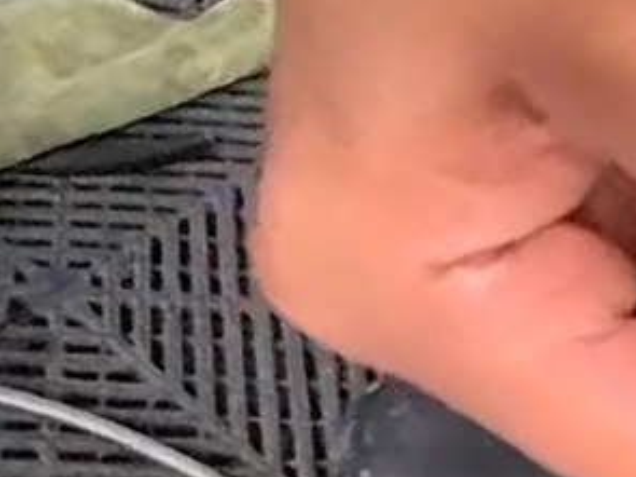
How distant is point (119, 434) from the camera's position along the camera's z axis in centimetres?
47.1

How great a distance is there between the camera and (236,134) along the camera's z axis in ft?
2.011

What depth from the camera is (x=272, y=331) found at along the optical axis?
52.4 cm

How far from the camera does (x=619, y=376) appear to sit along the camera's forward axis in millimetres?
125

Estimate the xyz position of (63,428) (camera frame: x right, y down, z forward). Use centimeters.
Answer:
(-9.9, 7.4, 46.6)

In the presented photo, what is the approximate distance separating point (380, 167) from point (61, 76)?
0.500 m

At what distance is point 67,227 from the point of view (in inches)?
21.30

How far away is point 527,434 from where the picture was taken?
5.07 inches

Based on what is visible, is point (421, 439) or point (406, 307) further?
point (421, 439)

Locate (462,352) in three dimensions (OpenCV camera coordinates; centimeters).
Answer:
(1.5, 1.2, 12.6)

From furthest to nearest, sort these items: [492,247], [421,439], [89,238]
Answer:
[89,238] → [421,439] → [492,247]

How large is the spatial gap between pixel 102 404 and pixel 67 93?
0.178 meters

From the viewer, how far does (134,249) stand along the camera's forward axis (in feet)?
1.783

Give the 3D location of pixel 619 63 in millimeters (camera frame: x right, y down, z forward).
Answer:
(25, -14, 106)

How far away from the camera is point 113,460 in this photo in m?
0.464

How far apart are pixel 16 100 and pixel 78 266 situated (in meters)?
0.099

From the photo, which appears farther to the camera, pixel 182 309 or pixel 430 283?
pixel 182 309

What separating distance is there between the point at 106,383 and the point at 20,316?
0.049 metres

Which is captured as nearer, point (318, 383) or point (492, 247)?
point (492, 247)

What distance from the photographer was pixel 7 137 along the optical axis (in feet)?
1.819

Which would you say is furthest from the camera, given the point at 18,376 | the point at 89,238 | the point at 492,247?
the point at 89,238
